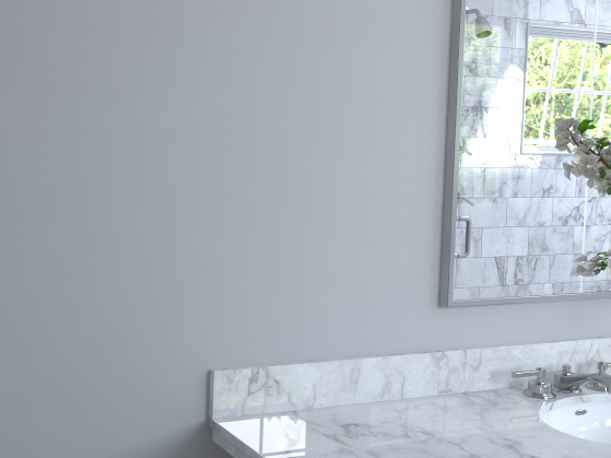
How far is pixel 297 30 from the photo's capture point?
2.18m

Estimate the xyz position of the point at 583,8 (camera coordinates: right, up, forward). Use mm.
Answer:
(710, 568, 2531)

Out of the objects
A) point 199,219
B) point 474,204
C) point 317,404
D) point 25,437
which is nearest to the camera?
point 25,437

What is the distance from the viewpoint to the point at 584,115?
257cm

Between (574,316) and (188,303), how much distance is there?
1115 mm

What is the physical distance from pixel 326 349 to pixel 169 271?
445mm

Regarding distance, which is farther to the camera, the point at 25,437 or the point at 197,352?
the point at 197,352

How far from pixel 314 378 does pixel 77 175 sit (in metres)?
0.74

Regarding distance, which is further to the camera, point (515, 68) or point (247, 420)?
point (515, 68)

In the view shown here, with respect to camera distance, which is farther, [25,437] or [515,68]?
[515,68]

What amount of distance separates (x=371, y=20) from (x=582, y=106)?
0.66 m

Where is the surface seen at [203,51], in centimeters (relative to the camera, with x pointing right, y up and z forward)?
(-22, 38, 208)

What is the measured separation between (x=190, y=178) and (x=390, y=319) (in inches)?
24.8

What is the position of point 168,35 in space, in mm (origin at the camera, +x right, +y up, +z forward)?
(-290, 412, 2035)

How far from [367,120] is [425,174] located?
212 millimetres

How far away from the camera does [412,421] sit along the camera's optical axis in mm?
2229

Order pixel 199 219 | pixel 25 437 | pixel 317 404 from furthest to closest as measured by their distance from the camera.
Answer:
pixel 317 404 → pixel 199 219 → pixel 25 437

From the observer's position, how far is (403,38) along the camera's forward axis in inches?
91.2

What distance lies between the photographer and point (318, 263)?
2271 millimetres

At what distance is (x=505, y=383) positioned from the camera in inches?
100

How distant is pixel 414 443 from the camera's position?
6.81 ft

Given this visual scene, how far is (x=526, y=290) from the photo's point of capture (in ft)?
8.34

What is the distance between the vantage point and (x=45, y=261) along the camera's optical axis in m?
1.96
